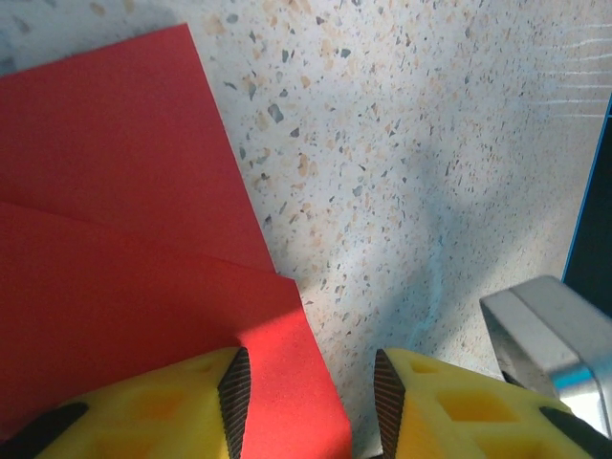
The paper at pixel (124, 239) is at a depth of 2.6 inches.
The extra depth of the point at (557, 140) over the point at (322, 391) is 6.4 inches.
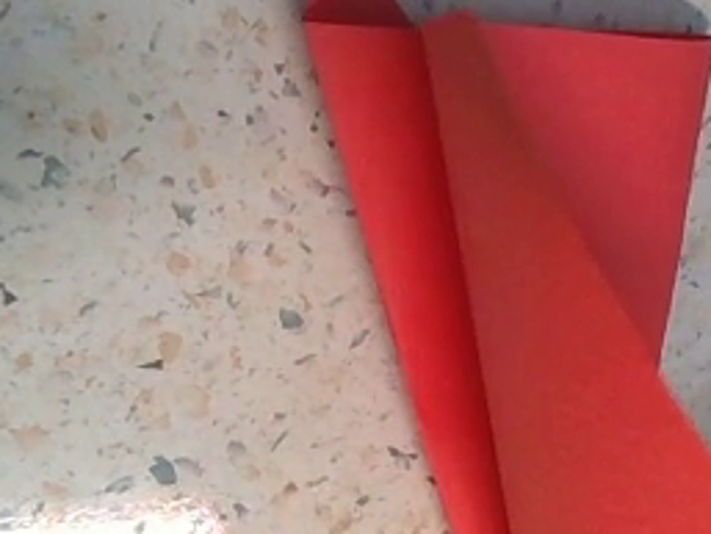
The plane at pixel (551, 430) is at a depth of 6.2 inches.
